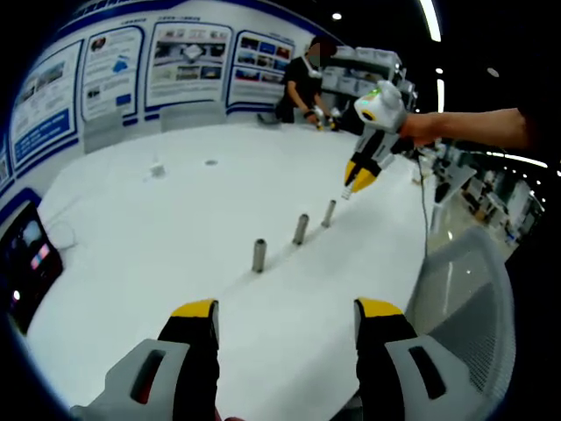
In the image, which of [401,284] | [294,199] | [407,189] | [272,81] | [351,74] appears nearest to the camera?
[401,284]

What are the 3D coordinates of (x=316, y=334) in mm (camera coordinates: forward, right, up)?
(189, 39, -145)

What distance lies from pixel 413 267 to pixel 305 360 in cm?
28.6

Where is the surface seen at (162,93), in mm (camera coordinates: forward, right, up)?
(1338, -1271, 1278)

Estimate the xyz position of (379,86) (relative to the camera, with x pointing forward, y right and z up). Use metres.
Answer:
(0.210, 0.151, 0.200)

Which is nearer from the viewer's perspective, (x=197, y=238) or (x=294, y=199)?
(x=197, y=238)

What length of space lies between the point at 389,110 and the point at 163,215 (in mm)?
436

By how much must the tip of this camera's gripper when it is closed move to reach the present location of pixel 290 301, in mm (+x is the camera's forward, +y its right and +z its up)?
(109, 6, -54)

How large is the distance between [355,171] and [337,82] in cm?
269.0

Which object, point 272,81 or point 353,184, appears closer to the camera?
point 353,184

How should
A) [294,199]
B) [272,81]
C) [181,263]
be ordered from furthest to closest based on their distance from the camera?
[272,81]
[294,199]
[181,263]

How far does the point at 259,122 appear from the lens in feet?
3.47

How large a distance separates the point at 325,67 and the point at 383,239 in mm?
3147

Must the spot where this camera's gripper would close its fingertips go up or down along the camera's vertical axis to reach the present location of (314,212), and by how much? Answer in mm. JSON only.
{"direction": "up", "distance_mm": 63}

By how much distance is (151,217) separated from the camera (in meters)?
0.29

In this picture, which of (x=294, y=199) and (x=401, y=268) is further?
(x=294, y=199)

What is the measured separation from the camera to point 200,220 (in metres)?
0.32

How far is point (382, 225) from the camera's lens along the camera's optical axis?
403 mm

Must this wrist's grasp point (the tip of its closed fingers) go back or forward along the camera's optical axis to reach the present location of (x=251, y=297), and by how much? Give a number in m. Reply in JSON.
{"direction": "forward", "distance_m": 0.103}

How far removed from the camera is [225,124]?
41.52 inches

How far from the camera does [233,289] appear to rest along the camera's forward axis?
0.732 feet

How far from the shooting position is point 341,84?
2.12 m

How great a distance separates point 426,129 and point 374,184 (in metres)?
0.39

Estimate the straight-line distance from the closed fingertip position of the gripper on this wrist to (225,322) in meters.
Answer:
0.12

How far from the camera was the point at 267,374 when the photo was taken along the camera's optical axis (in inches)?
5.61

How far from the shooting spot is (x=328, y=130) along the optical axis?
4.866ft

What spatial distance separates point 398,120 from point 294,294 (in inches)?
12.19
